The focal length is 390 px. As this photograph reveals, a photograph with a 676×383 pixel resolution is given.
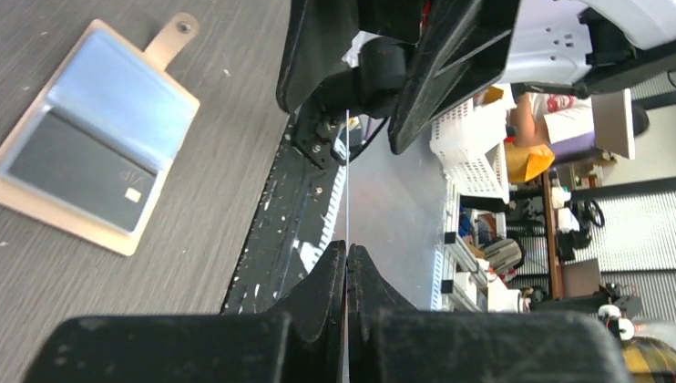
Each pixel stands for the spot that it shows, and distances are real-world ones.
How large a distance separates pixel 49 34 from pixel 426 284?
673 millimetres

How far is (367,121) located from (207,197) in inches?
12.35

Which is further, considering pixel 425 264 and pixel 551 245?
pixel 551 245

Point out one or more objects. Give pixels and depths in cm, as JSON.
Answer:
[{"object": "card holder", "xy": [56, 211], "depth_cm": 27.2}]

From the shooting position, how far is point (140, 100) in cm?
33.2

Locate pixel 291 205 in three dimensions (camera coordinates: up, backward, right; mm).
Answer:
(-17, -475, -55)

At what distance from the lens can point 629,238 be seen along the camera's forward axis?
359.4cm

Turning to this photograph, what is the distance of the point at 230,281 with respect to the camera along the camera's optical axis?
1.272 ft

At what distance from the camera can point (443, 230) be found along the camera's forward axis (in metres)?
0.880

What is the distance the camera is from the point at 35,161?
0.870 ft

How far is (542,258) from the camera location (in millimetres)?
2998

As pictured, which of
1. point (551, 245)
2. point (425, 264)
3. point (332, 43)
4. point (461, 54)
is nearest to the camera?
point (461, 54)

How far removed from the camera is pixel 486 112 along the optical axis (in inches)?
33.33

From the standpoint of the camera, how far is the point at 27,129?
0.872 ft

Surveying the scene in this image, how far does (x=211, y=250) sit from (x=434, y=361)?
367 millimetres

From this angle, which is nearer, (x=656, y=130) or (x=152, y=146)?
(x=152, y=146)

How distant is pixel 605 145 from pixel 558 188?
2.138m

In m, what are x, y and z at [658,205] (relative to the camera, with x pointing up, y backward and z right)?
(-0.135, -3.637, 3.078)
